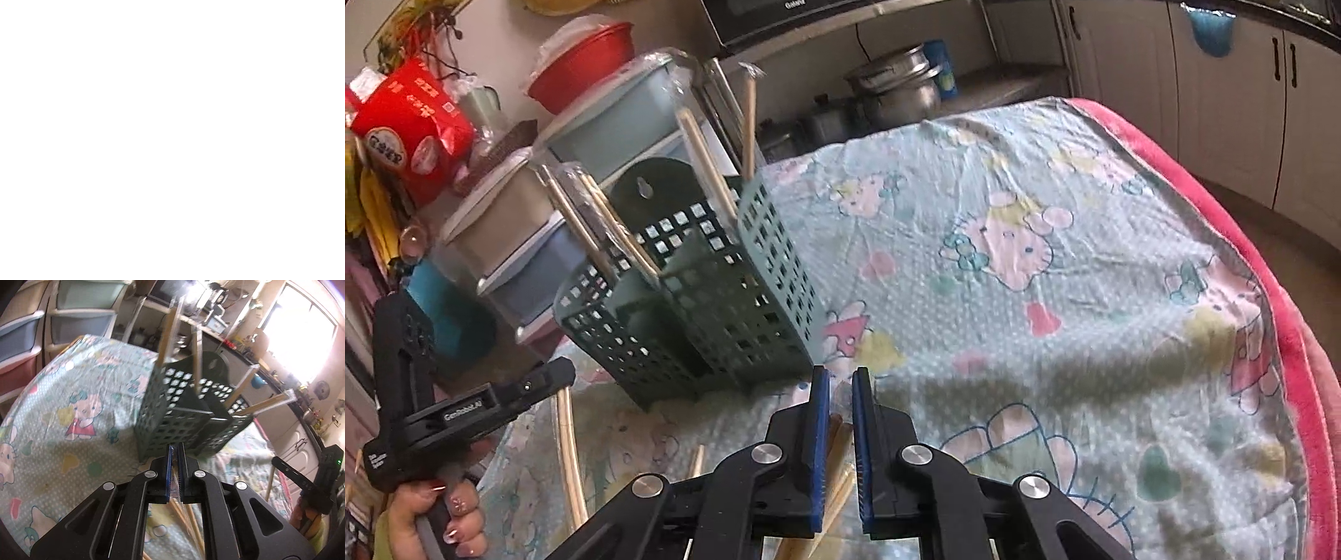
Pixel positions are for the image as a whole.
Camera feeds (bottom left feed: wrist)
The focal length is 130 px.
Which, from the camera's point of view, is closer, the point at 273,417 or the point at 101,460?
the point at 101,460

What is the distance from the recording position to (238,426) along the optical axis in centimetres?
21.3

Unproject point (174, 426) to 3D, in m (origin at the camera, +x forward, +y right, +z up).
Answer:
(0.149, 0.003, -0.010)

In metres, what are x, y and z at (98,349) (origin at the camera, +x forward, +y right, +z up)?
(0.350, -0.244, 0.225)

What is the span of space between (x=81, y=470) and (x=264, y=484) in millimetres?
405

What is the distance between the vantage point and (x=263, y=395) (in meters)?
1.192

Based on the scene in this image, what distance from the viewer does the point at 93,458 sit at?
0.152 metres

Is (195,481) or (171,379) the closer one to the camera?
(195,481)

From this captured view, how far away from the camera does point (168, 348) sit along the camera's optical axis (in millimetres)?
145

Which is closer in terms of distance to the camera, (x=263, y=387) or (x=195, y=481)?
(x=195, y=481)

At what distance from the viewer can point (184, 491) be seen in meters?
0.067

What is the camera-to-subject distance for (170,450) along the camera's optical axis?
4.30 inches

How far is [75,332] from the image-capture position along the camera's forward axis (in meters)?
0.357

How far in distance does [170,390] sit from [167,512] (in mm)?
176

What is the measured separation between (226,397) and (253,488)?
22.2cm

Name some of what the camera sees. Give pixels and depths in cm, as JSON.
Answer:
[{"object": "dark green perforated utensil basket", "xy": [183, 414], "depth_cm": 13.6}]

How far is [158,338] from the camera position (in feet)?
2.662

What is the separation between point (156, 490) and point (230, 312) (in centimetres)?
201.5
